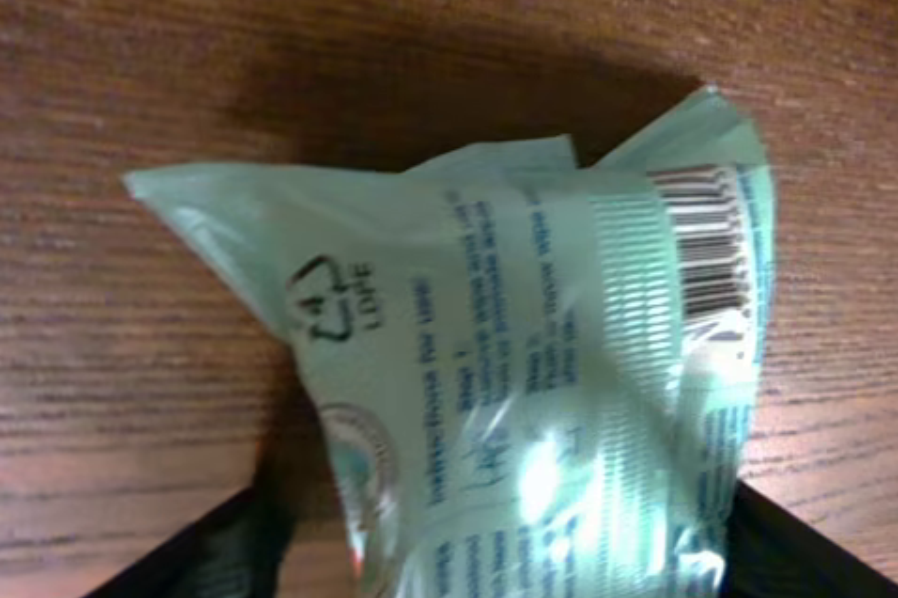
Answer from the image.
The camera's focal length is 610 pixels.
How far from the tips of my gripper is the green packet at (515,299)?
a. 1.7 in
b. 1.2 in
a
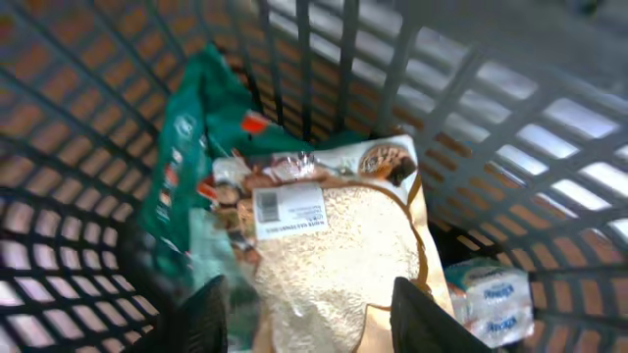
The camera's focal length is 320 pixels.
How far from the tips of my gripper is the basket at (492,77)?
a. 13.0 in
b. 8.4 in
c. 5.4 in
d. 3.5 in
c
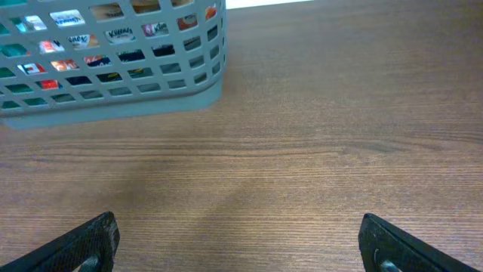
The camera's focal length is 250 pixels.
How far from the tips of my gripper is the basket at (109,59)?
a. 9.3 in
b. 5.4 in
a
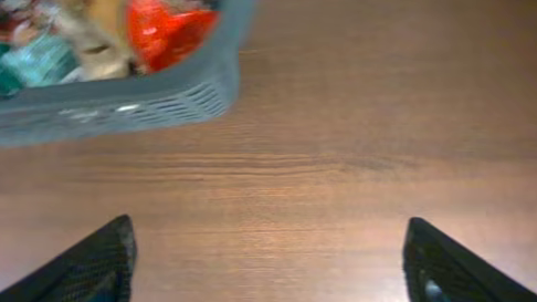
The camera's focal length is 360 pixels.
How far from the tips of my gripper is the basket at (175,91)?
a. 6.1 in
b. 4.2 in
a
